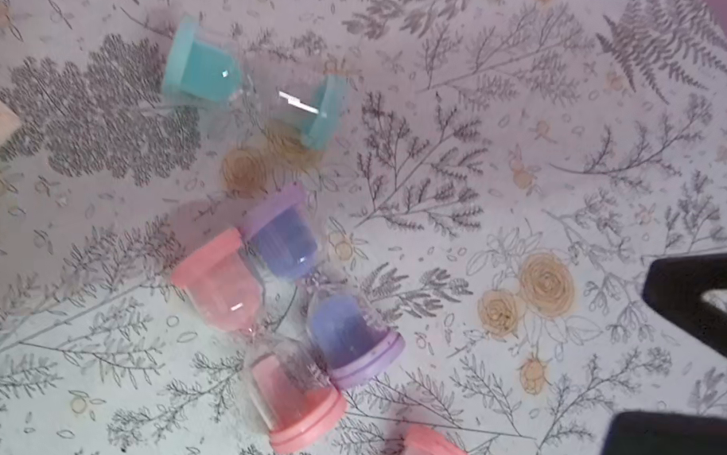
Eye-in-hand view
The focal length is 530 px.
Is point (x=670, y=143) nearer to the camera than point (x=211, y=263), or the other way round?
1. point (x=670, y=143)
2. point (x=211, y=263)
2. point (x=211, y=263)
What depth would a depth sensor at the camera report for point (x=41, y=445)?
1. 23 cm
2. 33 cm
1. 23 cm
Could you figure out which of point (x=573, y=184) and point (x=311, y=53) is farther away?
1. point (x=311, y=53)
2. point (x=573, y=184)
2. point (x=573, y=184)
